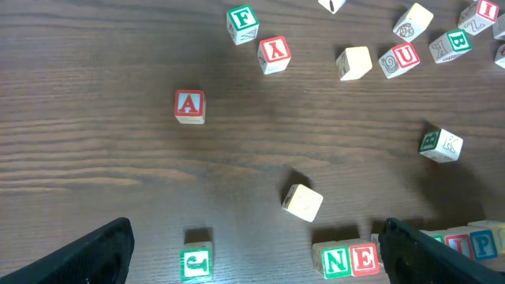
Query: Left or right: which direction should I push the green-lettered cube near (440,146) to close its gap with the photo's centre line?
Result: Left.
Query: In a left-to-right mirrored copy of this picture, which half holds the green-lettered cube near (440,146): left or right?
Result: Left.
